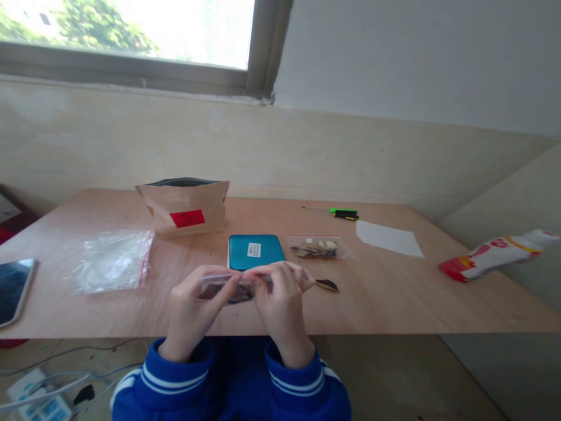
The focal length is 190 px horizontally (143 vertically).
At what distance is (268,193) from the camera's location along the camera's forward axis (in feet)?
2.233

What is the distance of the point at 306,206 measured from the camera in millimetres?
709

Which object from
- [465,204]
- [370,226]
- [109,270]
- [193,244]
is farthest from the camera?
[465,204]

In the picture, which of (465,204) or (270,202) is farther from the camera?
(465,204)

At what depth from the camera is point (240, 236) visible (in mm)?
469

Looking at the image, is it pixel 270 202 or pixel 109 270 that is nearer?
pixel 109 270

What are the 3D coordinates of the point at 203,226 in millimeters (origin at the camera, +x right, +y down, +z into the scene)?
(-195, 53, 450)

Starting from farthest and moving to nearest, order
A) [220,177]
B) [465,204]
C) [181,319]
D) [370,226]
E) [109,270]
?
[465,204]
[370,226]
[220,177]
[109,270]
[181,319]

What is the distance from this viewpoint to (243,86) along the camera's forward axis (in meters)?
0.442

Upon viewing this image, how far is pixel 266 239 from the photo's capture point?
0.479 metres

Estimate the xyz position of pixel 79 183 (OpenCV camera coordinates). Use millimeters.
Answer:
(-684, -125, 530)

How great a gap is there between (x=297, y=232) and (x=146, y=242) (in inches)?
16.05

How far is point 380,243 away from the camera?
60.3 cm

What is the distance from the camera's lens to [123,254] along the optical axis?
0.350 meters

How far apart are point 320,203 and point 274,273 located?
0.549 metres

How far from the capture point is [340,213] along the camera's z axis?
69.5cm

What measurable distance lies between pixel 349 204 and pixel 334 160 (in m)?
0.251

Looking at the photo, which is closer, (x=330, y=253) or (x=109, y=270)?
(x=109, y=270)

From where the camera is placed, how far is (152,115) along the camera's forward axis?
44.4 cm

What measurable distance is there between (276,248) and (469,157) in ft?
2.390

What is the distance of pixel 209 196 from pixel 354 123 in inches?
18.89

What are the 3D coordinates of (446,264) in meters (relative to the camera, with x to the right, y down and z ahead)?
(0.405, 0.179, 0.544)

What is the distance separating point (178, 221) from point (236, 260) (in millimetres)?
174
